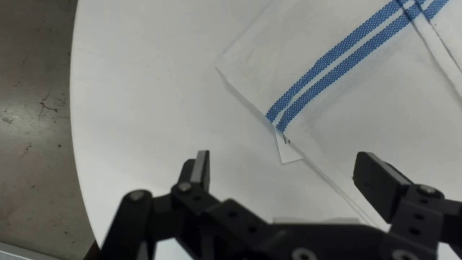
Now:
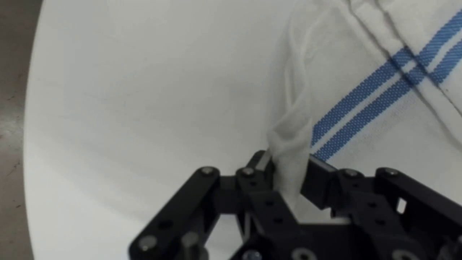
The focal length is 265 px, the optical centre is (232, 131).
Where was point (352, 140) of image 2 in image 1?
[334, 83]
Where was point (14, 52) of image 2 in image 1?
[17, 37]
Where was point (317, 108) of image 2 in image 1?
[305, 58]
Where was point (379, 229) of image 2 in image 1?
on the gripper
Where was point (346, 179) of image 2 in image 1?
on the gripper
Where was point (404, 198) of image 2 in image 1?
on the gripper
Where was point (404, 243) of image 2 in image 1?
on the gripper
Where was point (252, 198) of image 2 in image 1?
on the gripper
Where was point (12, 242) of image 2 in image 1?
[31, 220]
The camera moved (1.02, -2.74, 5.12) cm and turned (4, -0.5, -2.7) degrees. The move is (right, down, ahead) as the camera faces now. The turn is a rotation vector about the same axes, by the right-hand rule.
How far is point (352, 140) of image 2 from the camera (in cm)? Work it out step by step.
Same point in image 1: (334, 83)
Lens distortion: small
Corrected for the turn = (334, 83) rotated by (-4, 0.5, 2.7) degrees = (337, 107)
Disparity in y = 107 − 140 = -33 px
Pixels from centre = 107 − 131 = -24 px
Depth = (focal length × move down − pixels from centre × move ahead) ÷ disparity = (265 × (-2.74) − (-24) × 5.12) ÷ (-33) = (-726.1 − (-122.88)) ÷ (-33) = -603.22 ÷ (-33) = 18.3 cm
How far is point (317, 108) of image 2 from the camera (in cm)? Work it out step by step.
Same point in image 1: (305, 58)
Lens distortion: small
Corrected for the turn = (305, 58) rotated by (-4, 0.5, 2.7) degrees = (309, 81)
Disparity in y = 81 − 108 = -27 px
Pixels from centre = 81 − 131 = -50 px
Depth = (focal length × move down − pixels from centre × move ahead) ÷ disparity = (265 × (-2.74) − (-50) × 5.12) ÷ (-27) = (-726.1 − (-256)) ÷ (-27) = -470.1 ÷ (-27) = 17.4 cm
